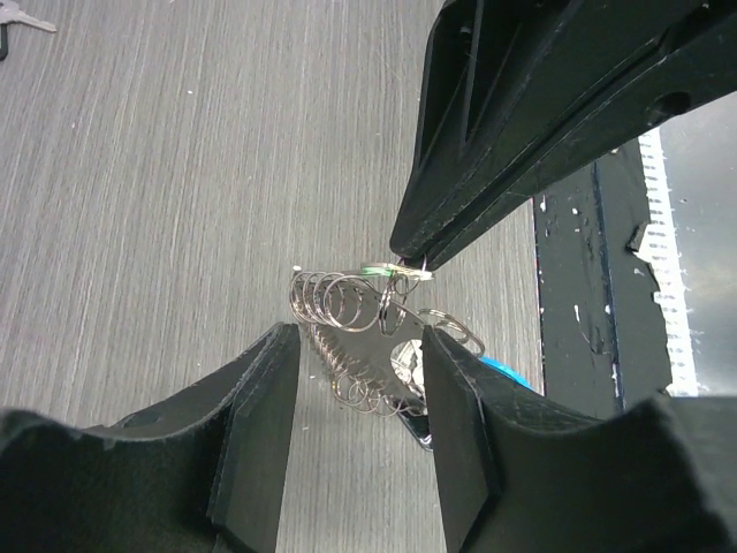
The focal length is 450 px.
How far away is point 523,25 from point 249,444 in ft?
0.412

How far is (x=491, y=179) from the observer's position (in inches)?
4.79

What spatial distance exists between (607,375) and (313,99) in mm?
322

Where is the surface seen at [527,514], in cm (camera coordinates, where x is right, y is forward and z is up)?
(2.1, 6.0, -3.2)

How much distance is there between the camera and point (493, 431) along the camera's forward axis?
2.75 inches

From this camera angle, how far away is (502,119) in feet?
0.363

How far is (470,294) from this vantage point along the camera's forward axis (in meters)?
0.349

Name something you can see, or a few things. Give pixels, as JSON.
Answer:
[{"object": "coil", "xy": [347, 304]}]

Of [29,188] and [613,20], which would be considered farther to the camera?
[29,188]

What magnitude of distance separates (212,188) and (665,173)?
1.283ft

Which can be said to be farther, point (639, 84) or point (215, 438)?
point (639, 84)

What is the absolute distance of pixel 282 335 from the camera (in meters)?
0.127

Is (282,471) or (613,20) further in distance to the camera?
(282,471)

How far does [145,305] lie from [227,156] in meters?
0.130

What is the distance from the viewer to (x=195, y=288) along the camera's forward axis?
1.057 ft

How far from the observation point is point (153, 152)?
1.135 ft

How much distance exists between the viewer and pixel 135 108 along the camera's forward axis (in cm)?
35.4

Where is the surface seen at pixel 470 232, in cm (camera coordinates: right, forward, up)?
(3.0, 13.4, 1.4)
